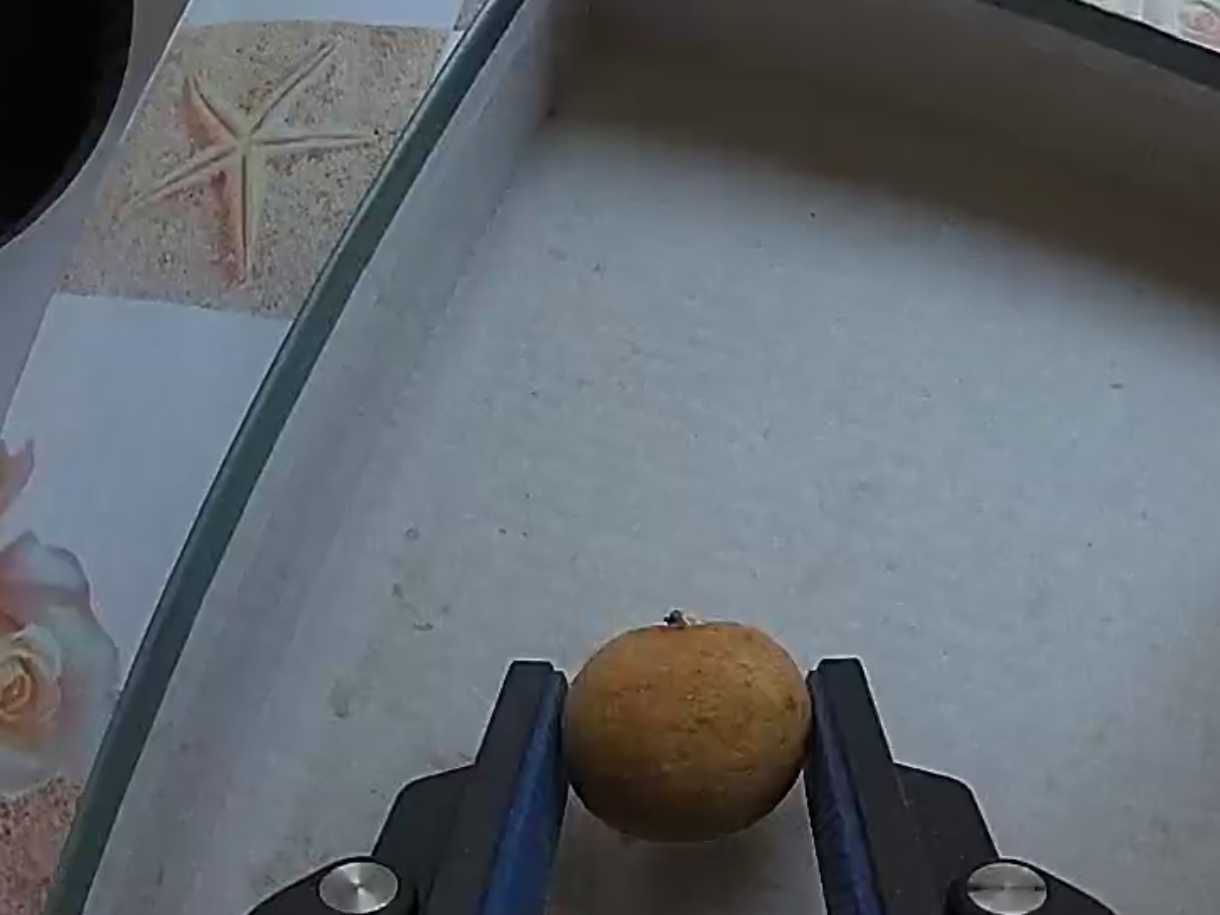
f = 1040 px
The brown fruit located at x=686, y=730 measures 3 centimetres across.
